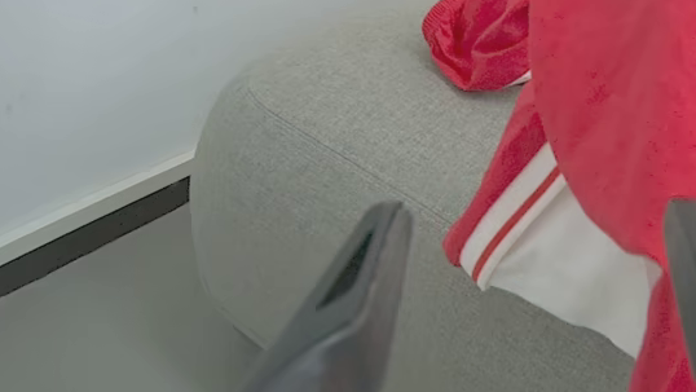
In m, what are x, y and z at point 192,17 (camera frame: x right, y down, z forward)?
(-0.166, -0.199, 0.758)

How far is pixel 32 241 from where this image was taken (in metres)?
0.758

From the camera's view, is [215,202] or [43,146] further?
[43,146]

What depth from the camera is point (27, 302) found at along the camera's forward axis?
773 millimetres

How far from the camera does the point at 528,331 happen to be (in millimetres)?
381

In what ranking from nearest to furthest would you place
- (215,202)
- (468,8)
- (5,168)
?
(468,8) < (215,202) < (5,168)

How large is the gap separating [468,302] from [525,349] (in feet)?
0.155

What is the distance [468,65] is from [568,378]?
0.243 m

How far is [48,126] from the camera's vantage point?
28.10 inches

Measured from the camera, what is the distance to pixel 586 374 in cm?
36.0

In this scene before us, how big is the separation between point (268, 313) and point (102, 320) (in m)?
0.277

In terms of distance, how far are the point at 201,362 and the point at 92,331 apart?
0.388 feet

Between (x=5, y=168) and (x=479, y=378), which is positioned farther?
(x=5, y=168)

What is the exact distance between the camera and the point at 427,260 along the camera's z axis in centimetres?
41.8

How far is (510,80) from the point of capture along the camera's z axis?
0.456 meters

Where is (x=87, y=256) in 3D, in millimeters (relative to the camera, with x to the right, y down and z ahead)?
(-288, 69, 826)

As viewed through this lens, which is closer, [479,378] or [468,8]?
[479,378]

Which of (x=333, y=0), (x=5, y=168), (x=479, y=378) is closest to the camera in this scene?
(x=479, y=378)

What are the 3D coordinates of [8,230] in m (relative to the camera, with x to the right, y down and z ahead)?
(-0.334, 0.034, 0.747)

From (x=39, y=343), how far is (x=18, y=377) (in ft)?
0.130

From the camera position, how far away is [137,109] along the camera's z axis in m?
0.776

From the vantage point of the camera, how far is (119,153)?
791 mm

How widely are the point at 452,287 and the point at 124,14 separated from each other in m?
0.476
